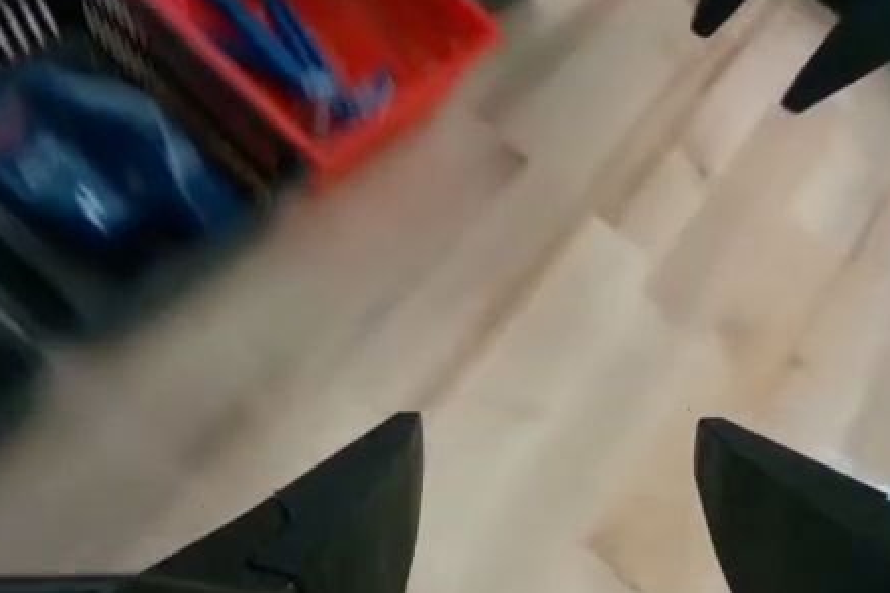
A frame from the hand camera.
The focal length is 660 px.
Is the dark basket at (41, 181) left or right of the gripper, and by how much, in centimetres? 18.8 to the left
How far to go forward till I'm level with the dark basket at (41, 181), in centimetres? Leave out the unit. 15.7
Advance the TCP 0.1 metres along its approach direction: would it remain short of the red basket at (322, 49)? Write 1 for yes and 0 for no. 1
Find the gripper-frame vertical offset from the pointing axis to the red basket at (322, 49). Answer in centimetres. 7.5 up
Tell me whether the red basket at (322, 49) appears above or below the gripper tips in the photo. above
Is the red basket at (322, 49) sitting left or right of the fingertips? left
